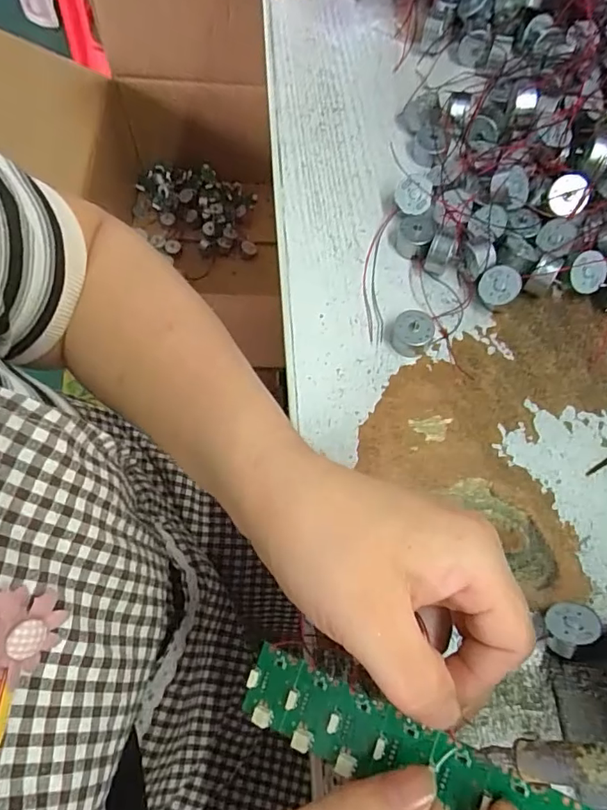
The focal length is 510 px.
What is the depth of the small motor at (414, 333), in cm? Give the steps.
Edge pixels: (387, 333), (435, 333)
Physical size ≈ 2.8 cm
Apparent size = 435 - 387 = 48 px
Depth = focal length × physical size / apparent size = 510 × 2.8 / 48 = 29.8 cm
